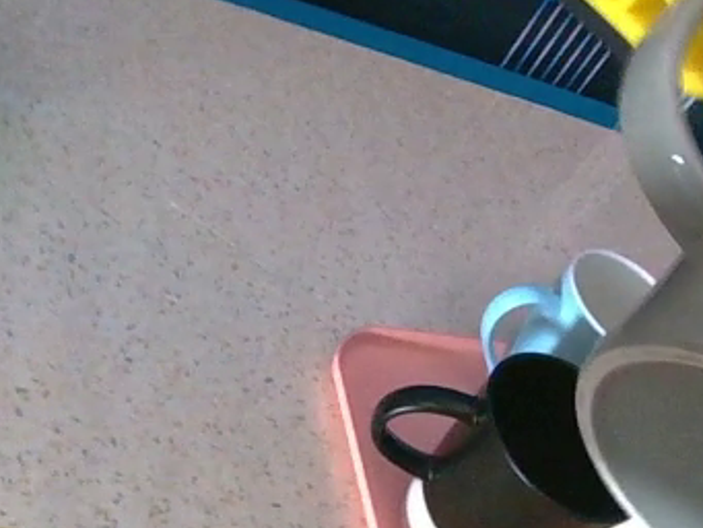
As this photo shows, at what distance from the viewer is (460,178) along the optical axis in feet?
2.185

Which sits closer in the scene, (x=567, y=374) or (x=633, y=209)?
(x=567, y=374)

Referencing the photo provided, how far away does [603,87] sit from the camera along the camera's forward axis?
920mm

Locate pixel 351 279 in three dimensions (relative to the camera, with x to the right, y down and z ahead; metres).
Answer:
(0.001, 0.010, 0.523)

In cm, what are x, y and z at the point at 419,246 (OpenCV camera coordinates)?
(4.9, -1.2, 57.7)

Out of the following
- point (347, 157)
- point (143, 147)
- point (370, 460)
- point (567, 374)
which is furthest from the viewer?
point (347, 157)

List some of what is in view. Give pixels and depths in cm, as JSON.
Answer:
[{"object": "black mug", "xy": [510, 489], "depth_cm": 33.5}]

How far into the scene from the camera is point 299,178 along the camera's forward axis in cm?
56.9

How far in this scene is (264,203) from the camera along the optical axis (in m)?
0.536

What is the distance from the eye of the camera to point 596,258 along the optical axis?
1.541 ft

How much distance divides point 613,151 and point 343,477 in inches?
21.93

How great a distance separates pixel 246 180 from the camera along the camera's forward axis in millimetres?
542

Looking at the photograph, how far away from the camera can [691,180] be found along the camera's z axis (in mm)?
137

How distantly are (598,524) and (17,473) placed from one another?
246 millimetres

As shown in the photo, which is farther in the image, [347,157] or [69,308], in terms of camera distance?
[347,157]

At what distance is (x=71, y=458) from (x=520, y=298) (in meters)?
0.236

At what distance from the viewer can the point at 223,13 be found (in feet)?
2.203

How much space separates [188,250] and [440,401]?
193mm
